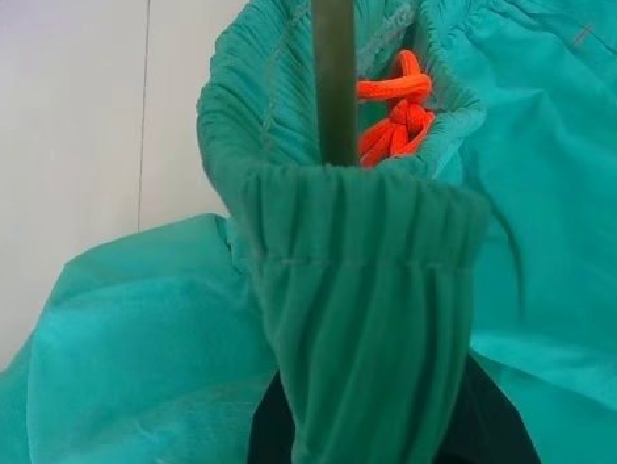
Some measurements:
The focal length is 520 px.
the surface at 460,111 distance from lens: 111 mm
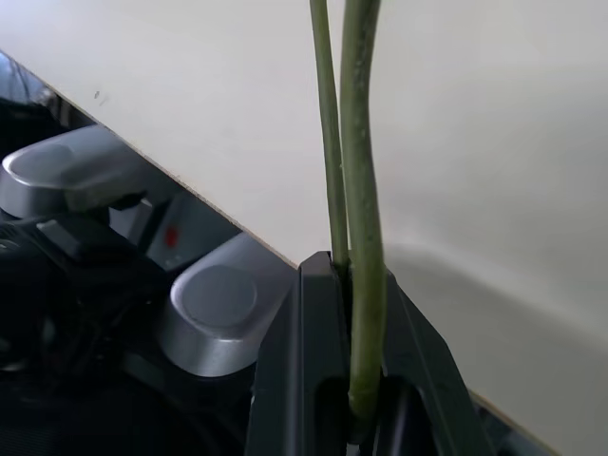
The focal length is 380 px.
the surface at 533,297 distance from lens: 88 mm
